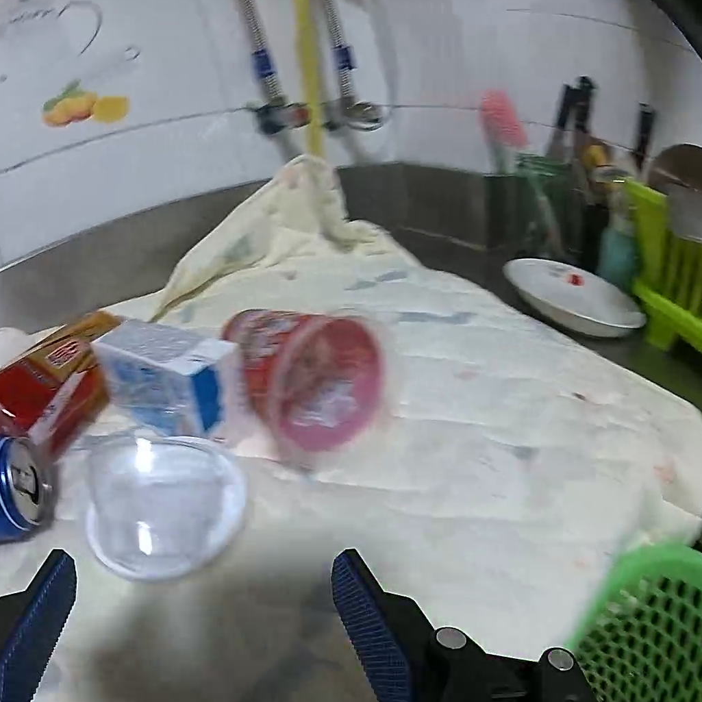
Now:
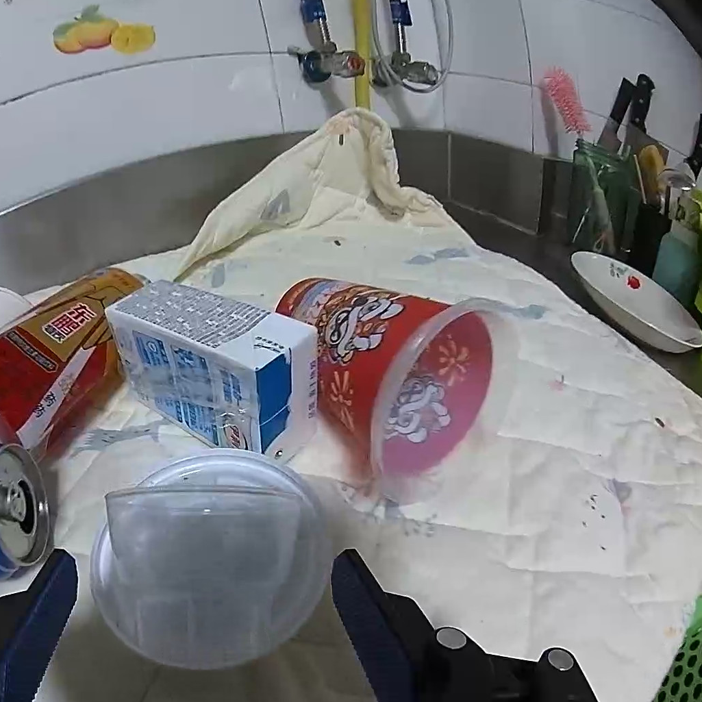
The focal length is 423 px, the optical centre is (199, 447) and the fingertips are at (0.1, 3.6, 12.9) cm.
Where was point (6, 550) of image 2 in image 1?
[22, 512]
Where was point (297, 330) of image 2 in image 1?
[223, 347]
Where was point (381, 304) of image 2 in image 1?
[285, 322]
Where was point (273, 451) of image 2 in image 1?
[213, 437]
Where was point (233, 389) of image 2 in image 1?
[178, 392]
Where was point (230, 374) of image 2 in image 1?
[175, 382]
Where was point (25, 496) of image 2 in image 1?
[34, 476]
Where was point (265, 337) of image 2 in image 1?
[199, 354]
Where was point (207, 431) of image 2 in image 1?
[167, 428]
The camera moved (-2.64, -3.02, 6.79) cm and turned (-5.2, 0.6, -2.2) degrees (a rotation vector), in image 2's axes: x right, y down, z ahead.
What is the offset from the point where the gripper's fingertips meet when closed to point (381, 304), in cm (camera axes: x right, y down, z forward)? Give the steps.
Match in image 1: (285, 322)
Lens distortion: too large to triangulate
Depth by eye ≈ 15.5 cm
Right of the camera ≈ 7.4 cm
Down from the camera ≈ -5.8 cm
From the fingertips = (right, down, depth) − fingertips = (7.4, -5.8, 15.5) − (0.1, 3.6, 12.9) = (7.3, -9.4, 2.6) cm
Would the fingertips close on that exact spot? no
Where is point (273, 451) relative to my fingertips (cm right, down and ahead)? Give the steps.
Match in image 1: (213, 437)
Lens distortion: small
Corrected for the turn = (213, 437) rotated by (5.2, -0.6, 2.2) degrees = (210, 399)
Disparity in x = 210 − 273 = -63 px
Pixels from centre = 210 − 199 = 11 px
Depth = (focal length × move right − pixels from centre × move ahead) / disparity = (423 × (-2.64) − 11 × 6.79) / (-63) = (-1116.72 − 74.69) / (-63) = -1191.41 / (-63) = 18.9 cm
Right of the camera = (x − centre x) × depth / focal length = (273 − 199) × 18.9 / 423 = 3.3 cm
Down from the camera = (y − centre y) × depth / focal length = (451 − 447) × 18.9 / 423 = 0.2 cm
From the fingertips = (right, down, depth) − fingertips = (3.3, 0.2, 18.9) − (0.1, 3.6, 12.9) = (3.2, -3.4, 6.0) cm
Would the fingertips close on that exact spot? no
